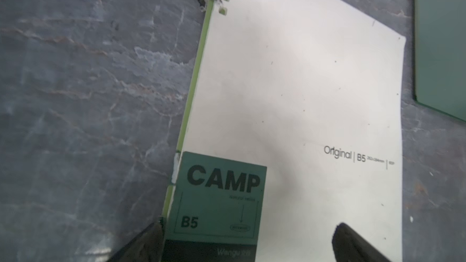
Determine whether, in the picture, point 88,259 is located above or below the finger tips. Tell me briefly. Point 88,259 appears below the finger tips in the picture.
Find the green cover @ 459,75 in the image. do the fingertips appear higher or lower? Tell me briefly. In the image, the fingertips appear lower than the green cover @ 459,75.
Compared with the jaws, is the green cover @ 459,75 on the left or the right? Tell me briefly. Confirmed: right.
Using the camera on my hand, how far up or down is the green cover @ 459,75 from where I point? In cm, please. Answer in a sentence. That's 4cm up, gripper frame.
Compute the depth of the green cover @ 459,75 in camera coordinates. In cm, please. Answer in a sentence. That's 22cm.
